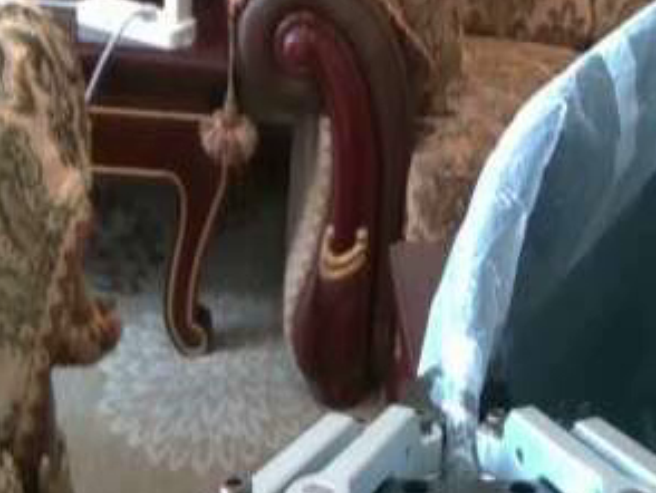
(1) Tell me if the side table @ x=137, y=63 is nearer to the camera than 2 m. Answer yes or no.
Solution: yes
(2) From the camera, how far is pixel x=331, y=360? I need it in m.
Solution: 1.38 m
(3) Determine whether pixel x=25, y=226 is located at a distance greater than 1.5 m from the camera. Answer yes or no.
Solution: no
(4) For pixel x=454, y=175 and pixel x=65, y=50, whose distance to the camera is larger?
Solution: pixel x=454, y=175
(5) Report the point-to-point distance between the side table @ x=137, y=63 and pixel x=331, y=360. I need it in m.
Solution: 0.53 m
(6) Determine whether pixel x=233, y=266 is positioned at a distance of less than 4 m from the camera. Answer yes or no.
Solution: yes
